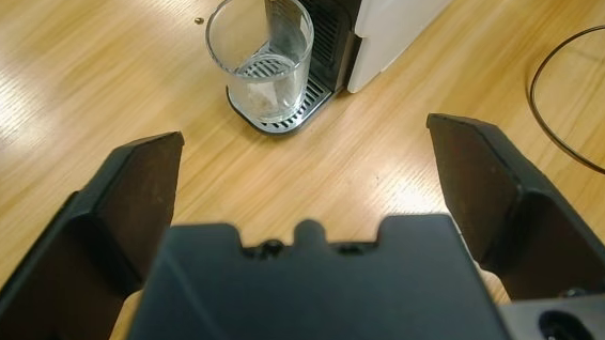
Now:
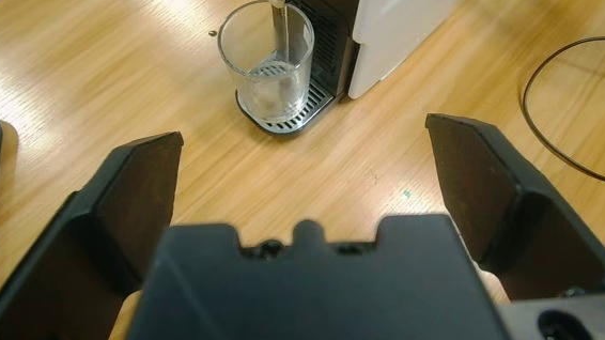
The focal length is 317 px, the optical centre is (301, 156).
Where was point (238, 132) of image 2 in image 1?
[231, 130]
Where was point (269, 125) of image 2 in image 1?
[264, 125]
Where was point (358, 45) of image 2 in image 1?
[360, 39]
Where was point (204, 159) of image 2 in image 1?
[195, 161]
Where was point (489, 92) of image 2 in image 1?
[494, 83]
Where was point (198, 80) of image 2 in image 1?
[185, 74]
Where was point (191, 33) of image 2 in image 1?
[176, 21]
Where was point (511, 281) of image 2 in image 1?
on the gripper
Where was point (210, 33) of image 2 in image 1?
[196, 21]
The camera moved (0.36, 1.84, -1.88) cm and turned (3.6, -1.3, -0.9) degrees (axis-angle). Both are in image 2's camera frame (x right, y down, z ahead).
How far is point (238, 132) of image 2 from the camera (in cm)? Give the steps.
Match in image 1: (231, 130)
Lens distortion: small
Without the rotation = (231, 130) rotated by (-3.6, 1.3, 0.9) degrees = (239, 149)
Disparity in y = 149 - 132 = 17 px
Pixels from centre = 149 - 156 = -7 px
Depth = (focal length × move down - pixels from centre × move ahead) / disparity = (317 × 1.84 - (-7) × (-1.88)) / 17 = (583.28 - 13.16) / 17 = 570.12 / 17 = 33.5 cm
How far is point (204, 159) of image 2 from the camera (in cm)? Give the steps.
Match in image 1: (195, 161)
Lens distortion: small
Without the rotation = (195, 161) rotated by (-3.6, 1.3, 0.9) degrees = (202, 179)
Disparity in y = 179 - 159 = 20 px
Pixels from centre = 179 - 156 = 23 px
Depth = (focal length × move down - pixels from centre × move ahead) / disparity = (317 × 1.84 - 23 × (-1.88)) / 20 = (583.28 - (-43.24)) / 20 = 626.52 / 20 = 31.3 cm
